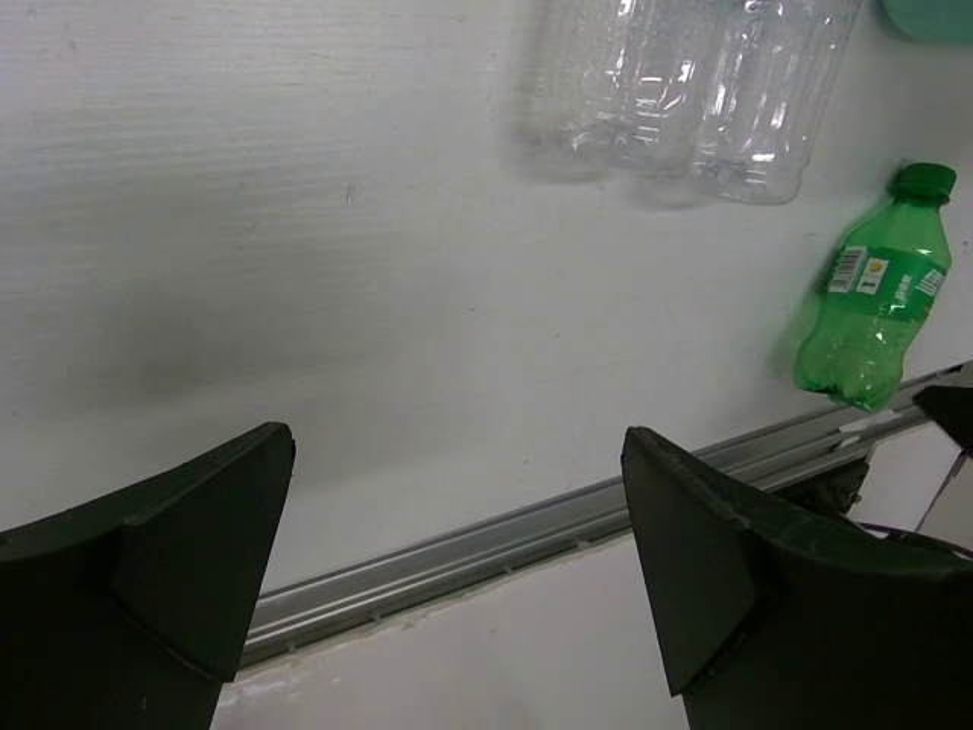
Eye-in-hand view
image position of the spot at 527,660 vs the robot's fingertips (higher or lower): Lower.
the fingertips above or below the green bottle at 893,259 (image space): Below.
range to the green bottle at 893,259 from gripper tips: 13.8 inches.
